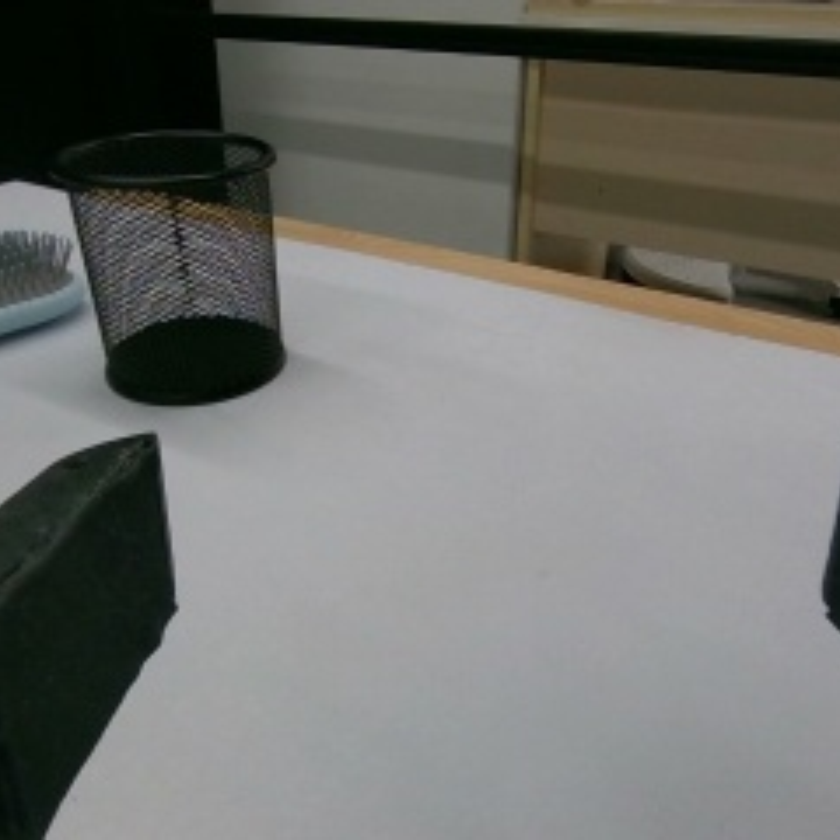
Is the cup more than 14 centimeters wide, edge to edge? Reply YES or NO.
NO
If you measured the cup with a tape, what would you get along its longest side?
The object referred to as the cup is roughly 12.6 centimeters long.
